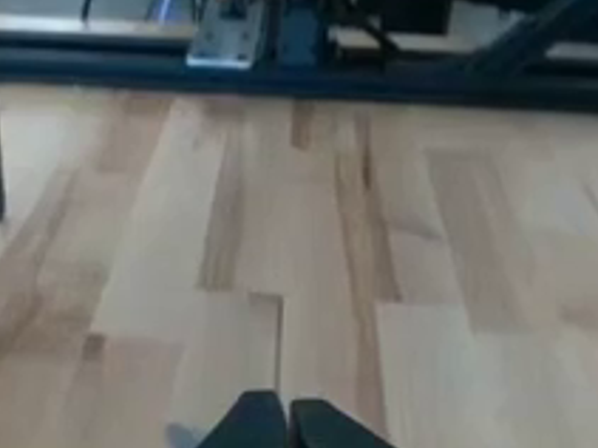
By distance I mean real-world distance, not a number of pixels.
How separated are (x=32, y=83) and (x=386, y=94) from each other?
26.9cm

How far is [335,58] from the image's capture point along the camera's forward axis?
714 mm

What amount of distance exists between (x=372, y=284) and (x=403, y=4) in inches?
22.70

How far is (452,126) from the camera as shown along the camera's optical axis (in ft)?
2.19

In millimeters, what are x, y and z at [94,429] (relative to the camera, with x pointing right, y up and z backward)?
(-80, -80, -349)

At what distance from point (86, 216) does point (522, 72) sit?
0.38m

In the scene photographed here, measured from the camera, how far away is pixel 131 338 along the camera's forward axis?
407 millimetres

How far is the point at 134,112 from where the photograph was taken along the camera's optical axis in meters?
0.65

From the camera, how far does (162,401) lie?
369 millimetres

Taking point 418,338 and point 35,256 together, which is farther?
point 35,256

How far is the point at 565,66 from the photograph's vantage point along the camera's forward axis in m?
0.74

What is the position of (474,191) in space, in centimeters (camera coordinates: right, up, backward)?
(10.4, 1.9, -57.0)

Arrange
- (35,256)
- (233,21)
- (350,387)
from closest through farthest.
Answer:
(350,387)
(35,256)
(233,21)

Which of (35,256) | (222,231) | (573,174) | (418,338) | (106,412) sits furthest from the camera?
(573,174)

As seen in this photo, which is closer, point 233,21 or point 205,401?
point 205,401

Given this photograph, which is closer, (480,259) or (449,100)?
(480,259)

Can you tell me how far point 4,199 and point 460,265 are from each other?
25.8 cm

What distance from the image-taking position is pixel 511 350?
0.42 metres

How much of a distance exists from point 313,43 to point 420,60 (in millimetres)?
91

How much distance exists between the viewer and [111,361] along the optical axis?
1.279ft

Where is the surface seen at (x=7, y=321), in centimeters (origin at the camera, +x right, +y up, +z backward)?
(-13.5, -4.5, -41.0)

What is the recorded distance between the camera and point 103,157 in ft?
1.89

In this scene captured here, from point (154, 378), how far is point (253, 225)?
0.487ft
